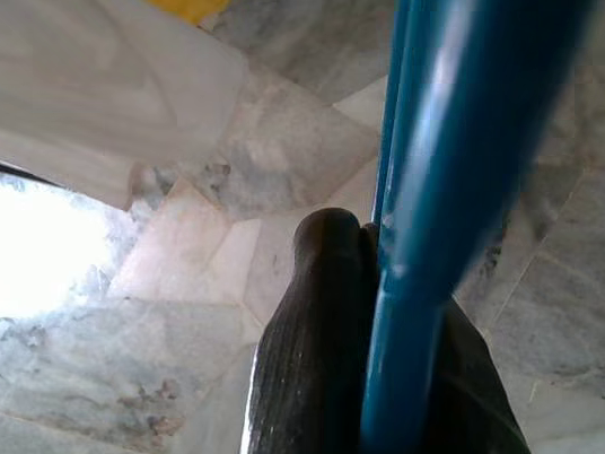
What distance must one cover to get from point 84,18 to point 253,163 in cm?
41.0

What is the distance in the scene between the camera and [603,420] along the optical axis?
0.578m

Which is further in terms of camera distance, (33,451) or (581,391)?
(33,451)

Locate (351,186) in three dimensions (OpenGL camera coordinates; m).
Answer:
(0.089, 0.073, -0.824)

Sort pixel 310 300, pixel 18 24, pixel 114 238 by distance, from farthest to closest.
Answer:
1. pixel 114 238
2. pixel 18 24
3. pixel 310 300

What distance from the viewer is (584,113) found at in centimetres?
65.7

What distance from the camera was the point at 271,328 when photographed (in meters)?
0.074

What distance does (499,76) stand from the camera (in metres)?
0.050

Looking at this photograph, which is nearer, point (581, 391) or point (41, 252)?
point (581, 391)

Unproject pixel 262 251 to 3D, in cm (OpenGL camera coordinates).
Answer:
(-7.6, -4.6, -89.4)

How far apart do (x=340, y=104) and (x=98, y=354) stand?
2.533ft

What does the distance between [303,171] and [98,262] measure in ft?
1.905

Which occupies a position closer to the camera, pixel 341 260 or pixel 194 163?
pixel 341 260

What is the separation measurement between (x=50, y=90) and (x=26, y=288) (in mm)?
800

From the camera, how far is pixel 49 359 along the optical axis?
3.779ft

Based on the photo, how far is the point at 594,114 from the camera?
2.133 feet

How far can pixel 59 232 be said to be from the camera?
1.230 meters

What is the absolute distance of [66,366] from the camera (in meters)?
1.116

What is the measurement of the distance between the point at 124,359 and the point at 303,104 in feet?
2.190

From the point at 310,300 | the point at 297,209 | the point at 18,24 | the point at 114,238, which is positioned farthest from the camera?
the point at 114,238

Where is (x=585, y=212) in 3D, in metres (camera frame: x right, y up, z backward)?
(0.403, 0.020, -0.630)

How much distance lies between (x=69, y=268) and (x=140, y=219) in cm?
25.9

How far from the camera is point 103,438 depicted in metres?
1.012
